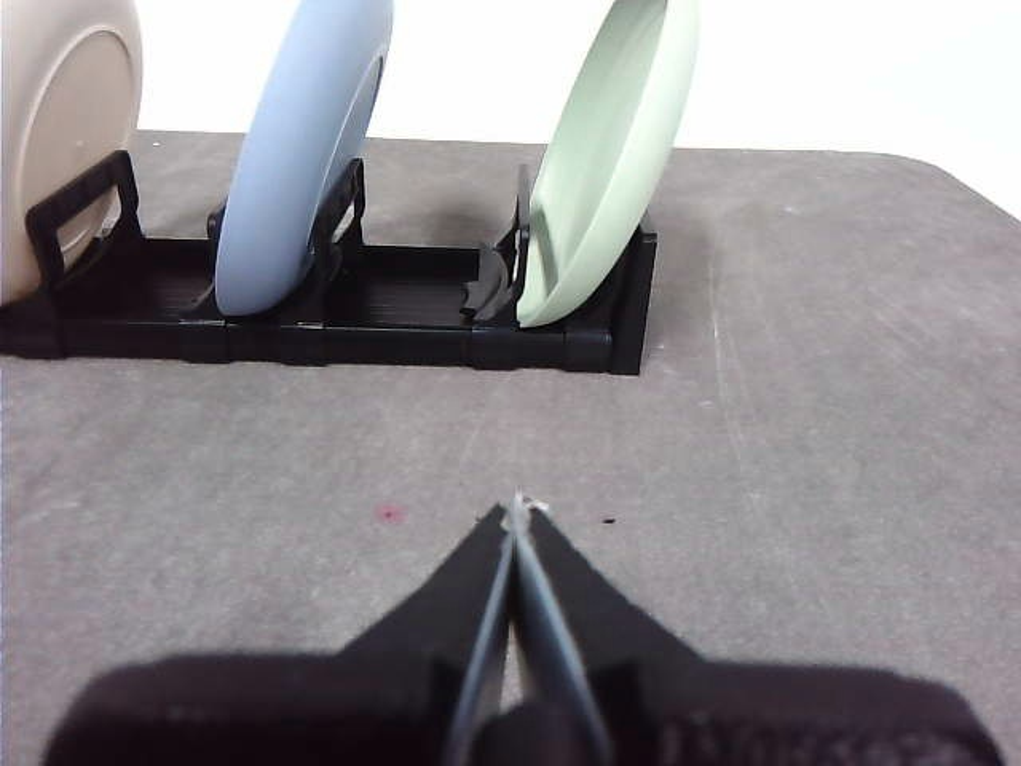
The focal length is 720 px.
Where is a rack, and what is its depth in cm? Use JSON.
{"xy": [374, 304], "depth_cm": 43.0}
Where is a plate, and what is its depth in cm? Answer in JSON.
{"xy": [313, 115], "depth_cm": 29.5}
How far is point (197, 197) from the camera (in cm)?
57.2
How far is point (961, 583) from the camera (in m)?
0.27
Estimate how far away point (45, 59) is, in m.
0.31
